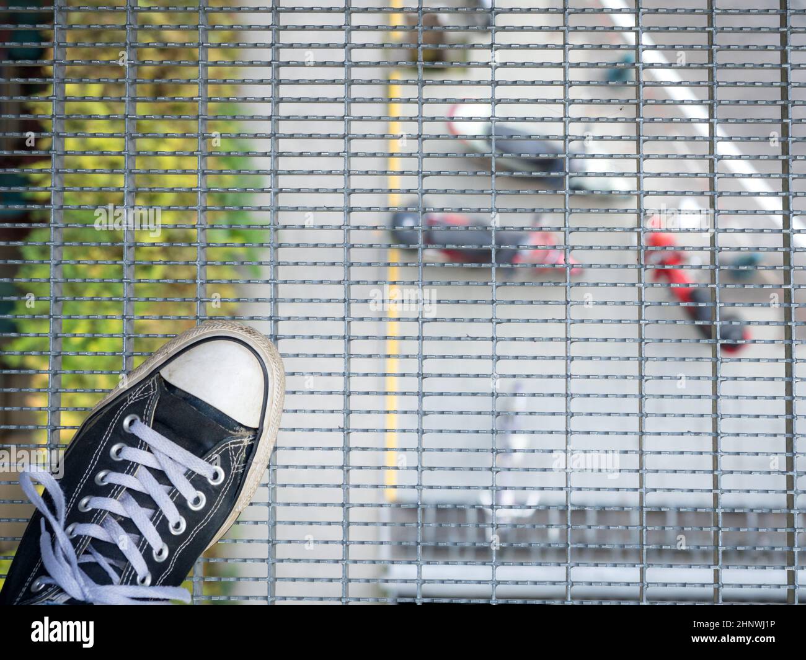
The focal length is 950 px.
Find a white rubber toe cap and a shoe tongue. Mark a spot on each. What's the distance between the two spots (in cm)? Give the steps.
White rubber toe cap: pixel (222, 378), depth: about 59.2 cm
Shoe tongue: pixel (184, 433), depth: about 59.5 cm
Offset in the image plane: about 4.2 cm
Depth offset = 59.5 - 59.2 = 0.3 cm
Straight-line distance = sqrt(offset in the image plane^2 + depth offset^2) = sqrt(4.2^2 + 0.3^2) = 4.2 cm
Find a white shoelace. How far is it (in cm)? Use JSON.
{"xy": [111, 528], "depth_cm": 58.6}
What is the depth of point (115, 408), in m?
0.599
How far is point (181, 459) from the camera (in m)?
0.591
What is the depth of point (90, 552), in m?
0.584
